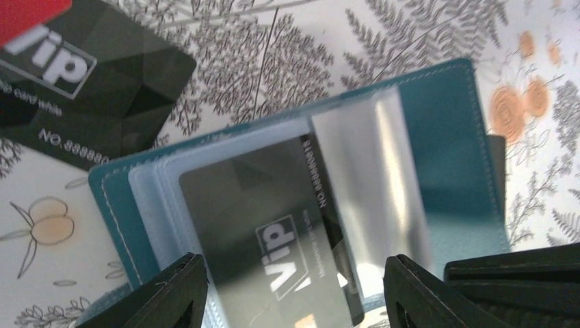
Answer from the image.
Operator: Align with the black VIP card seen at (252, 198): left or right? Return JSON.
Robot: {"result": "left"}
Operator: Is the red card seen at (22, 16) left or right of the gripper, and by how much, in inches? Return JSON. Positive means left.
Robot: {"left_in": 3.3}
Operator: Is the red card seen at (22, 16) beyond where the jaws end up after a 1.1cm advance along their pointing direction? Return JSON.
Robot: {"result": true}
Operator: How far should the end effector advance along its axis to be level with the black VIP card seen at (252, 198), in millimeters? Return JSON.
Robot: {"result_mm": 20}
